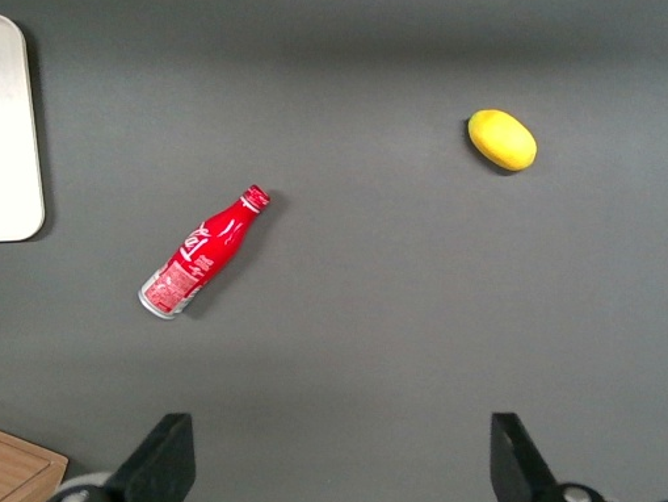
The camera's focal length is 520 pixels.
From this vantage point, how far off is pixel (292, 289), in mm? 603 mm.
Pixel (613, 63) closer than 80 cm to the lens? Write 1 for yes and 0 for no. 1
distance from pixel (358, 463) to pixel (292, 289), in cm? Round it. approx 23 cm
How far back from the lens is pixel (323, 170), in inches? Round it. Approximately 23 in.
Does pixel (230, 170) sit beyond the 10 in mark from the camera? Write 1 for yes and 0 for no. 1
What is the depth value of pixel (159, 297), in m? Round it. Looks like 0.57 m.
